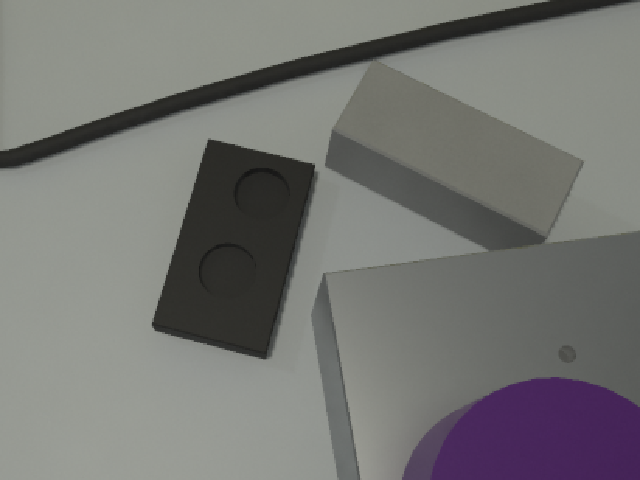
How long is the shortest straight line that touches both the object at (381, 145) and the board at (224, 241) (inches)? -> 0.2 inches
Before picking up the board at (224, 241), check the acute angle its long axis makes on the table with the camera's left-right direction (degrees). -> 77°
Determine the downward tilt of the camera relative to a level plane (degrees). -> 71°
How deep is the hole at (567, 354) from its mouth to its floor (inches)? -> 0.2 inches
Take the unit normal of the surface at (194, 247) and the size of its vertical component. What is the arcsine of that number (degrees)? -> 89°
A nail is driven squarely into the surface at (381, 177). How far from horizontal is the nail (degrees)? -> 0°
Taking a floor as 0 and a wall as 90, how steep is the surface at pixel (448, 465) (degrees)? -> 0°
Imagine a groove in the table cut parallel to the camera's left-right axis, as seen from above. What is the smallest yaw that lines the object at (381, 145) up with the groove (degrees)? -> 28°
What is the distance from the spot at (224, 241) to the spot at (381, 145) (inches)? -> 2.1 inches
